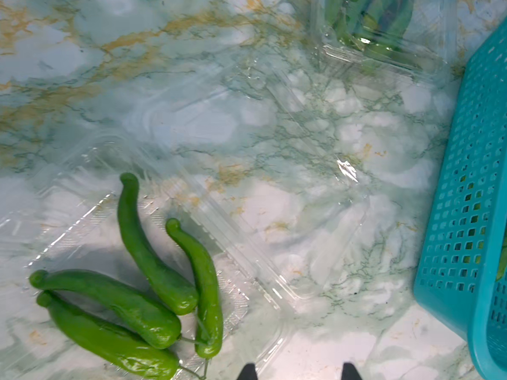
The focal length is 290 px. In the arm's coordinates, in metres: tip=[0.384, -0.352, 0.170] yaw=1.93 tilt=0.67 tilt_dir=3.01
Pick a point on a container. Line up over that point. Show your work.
Container: at (237, 286)
Spot straight below the gripper: (228, 303)
Error right in the image ≈ 0.008 m
Error up in the image ≈ 0.013 m
Image right, in the arm's axes = (cos(yaw), sin(yaw)) = (cos(1.93), sin(1.93)) = (-0.352, 0.936)
Image up, in the arm's axes = (-sin(yaw), cos(yaw)) = (-0.936, -0.352)
Move = error right × image right + error up × image up = 0.008 × (-0.352, 0.936) + 0.013 × (-0.936, -0.352) = (-0.015, 0.003) m
Goal = tip + move = (0.384, -0.352) + (-0.015, 0.003) = (0.369, -0.349) m
Length of the move = √((-0.015)² + 0.003²) = 0.015 m
Lined up already (within 0.02 m)? 0.015 < 0.02, so yes
